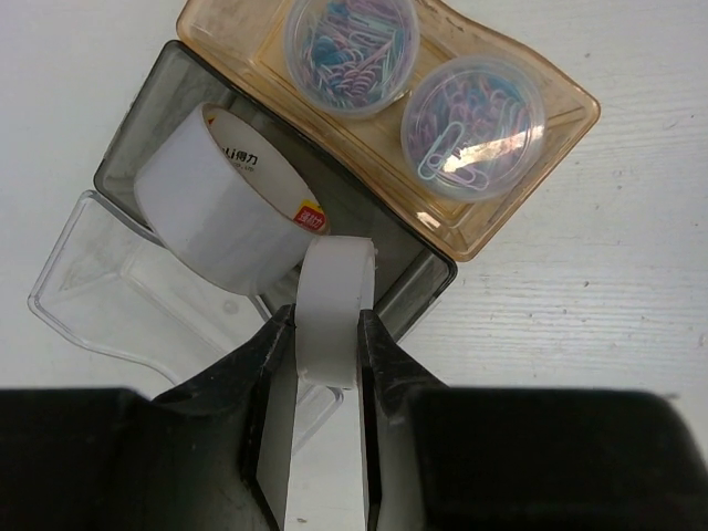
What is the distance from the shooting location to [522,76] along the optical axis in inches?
6.64

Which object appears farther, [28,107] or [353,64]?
[28,107]

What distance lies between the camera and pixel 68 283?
249 mm

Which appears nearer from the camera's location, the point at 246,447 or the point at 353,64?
the point at 246,447

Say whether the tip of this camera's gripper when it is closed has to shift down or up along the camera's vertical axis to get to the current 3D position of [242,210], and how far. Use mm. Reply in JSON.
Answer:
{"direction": "up", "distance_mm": 40}

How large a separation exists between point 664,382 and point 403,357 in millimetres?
226

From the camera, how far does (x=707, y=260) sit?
0.739 ft

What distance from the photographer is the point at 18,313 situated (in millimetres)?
311

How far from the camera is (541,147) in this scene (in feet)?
0.56

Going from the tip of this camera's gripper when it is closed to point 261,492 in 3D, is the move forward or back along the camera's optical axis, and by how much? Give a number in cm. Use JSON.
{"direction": "back", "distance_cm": 6.4}

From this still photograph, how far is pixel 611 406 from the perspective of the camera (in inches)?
1.32

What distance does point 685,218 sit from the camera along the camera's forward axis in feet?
0.73

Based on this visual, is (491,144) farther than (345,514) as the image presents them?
No

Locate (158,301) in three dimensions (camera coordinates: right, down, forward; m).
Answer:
(-0.124, 0.021, 0.288)

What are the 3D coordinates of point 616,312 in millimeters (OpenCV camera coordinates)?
(151, 24, 239)

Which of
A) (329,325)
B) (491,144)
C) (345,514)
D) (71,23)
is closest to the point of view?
(329,325)

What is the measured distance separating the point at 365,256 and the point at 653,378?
0.20 meters

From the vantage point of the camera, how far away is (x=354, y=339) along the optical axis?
0.14 metres

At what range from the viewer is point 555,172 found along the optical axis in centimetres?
22.9

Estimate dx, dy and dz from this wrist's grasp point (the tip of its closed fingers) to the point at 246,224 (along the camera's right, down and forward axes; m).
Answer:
(-0.035, -0.035, 0.028)

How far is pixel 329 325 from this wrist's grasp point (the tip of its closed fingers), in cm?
1.4

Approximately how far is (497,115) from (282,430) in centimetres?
14.5

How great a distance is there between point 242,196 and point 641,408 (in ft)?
0.52

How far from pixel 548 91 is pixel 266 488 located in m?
0.17

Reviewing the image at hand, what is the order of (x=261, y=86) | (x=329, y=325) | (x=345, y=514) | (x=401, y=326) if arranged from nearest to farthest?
1. (x=329, y=325)
2. (x=401, y=326)
3. (x=261, y=86)
4. (x=345, y=514)

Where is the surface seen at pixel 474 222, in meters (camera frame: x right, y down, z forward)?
(0.054, -0.020, 0.182)

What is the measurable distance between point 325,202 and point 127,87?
13.9 cm
